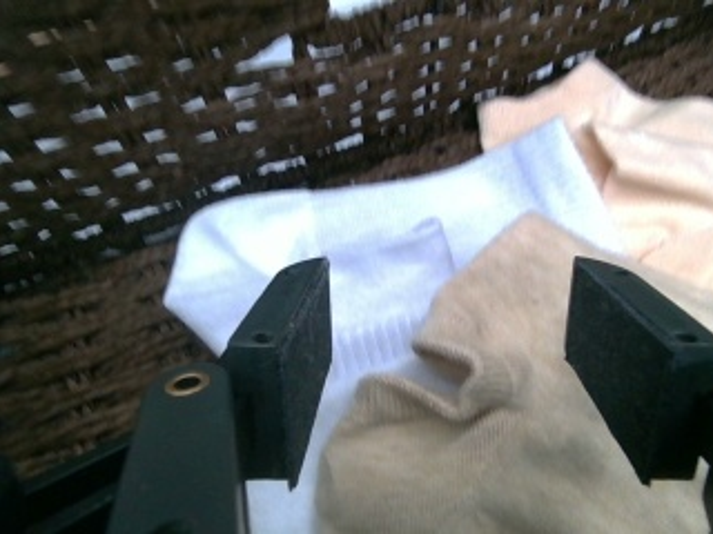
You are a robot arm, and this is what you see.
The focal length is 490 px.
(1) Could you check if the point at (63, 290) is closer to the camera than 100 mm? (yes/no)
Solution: No.
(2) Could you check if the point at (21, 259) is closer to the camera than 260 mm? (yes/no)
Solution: Yes.
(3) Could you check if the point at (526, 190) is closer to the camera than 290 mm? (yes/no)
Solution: Yes.
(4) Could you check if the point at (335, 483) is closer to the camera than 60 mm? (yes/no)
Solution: No.
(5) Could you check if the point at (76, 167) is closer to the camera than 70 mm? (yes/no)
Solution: No.
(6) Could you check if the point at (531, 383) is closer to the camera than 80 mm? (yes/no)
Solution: No.
